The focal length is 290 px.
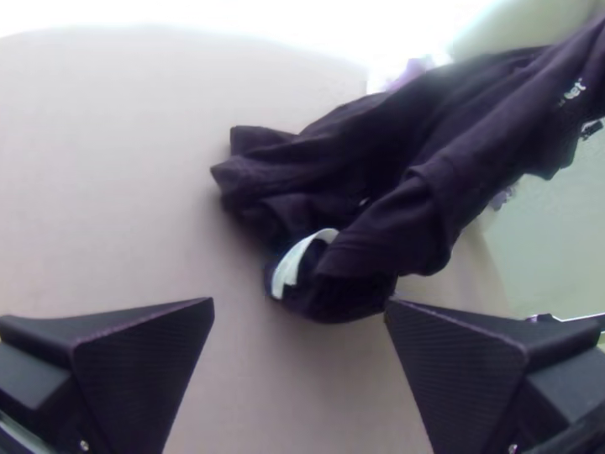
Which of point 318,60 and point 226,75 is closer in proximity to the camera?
point 226,75

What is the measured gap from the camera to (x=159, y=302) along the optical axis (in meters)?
0.175

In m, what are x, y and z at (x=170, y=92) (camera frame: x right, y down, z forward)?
(-0.133, -0.136, 0.249)

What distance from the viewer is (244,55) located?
13.67 inches

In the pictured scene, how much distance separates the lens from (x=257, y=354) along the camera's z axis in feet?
0.660

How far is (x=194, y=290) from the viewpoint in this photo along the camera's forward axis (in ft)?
0.637

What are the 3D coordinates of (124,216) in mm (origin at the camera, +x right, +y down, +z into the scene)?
(-129, -8, 182)

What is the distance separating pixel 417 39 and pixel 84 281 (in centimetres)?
102.1

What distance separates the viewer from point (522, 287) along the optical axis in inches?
26.95

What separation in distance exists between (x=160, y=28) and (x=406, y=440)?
1.909 ft

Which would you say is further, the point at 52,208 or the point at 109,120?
the point at 109,120

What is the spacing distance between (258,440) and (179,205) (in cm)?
19.0

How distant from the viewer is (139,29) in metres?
0.256

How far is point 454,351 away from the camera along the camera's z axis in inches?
2.49

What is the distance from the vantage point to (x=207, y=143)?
0.253m

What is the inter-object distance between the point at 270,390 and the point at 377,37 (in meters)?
0.854

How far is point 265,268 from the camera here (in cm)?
23.0

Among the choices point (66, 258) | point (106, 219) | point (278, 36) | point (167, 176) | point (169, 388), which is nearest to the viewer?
point (169, 388)

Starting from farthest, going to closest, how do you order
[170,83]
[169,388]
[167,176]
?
[170,83] → [167,176] → [169,388]

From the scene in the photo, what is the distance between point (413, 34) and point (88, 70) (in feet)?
2.910

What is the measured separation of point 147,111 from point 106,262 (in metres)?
0.147

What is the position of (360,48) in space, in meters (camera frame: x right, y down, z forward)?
(0.155, -0.478, 0.659)

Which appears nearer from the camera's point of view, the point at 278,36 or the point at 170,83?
the point at 170,83
